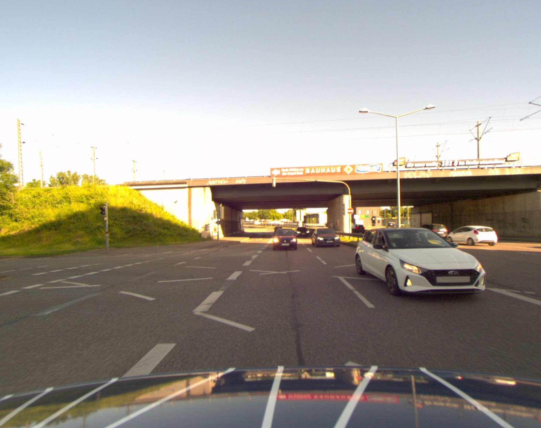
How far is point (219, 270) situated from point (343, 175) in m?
22.1

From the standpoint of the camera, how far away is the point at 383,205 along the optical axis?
55.2m

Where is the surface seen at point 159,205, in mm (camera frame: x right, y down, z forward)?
(-12890, -942, 33034)

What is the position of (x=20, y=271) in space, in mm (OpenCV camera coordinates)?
(-10299, 2414, 11756)

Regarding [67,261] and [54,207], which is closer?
[67,261]

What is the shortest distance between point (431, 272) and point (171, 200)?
31.3 m

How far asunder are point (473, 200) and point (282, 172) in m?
27.1

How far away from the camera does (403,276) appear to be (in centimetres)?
585

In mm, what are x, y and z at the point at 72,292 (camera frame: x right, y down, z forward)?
(-5303, 2118, 7577)

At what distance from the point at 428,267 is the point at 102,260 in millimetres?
16208

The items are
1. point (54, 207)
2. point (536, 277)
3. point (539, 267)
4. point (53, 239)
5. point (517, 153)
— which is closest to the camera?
point (536, 277)

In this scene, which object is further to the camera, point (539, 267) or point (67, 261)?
point (67, 261)

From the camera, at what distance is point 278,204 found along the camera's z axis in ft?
156

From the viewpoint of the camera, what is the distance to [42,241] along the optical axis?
2382 centimetres

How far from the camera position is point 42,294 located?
7402 millimetres

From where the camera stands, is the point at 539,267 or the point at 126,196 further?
the point at 126,196

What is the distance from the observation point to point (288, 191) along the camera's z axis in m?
32.6

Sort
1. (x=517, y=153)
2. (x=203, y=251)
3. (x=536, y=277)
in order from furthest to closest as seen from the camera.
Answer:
1. (x=517, y=153)
2. (x=203, y=251)
3. (x=536, y=277)

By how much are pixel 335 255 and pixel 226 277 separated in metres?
7.36

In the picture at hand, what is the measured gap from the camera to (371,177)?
29.0 meters

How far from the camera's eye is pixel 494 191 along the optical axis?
31.2 meters

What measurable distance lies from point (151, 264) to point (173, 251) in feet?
26.9

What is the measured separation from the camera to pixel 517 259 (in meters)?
11.8
